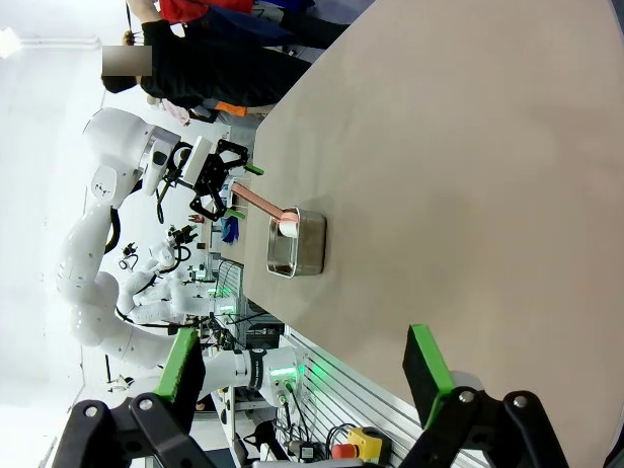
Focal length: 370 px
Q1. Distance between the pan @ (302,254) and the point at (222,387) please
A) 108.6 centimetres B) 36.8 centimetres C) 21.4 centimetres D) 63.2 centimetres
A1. D

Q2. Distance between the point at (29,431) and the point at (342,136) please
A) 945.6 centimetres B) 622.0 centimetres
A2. B

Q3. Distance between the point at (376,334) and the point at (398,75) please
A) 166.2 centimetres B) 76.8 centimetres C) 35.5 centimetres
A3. C

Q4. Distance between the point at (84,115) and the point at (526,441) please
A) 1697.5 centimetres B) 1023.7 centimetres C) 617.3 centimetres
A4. C

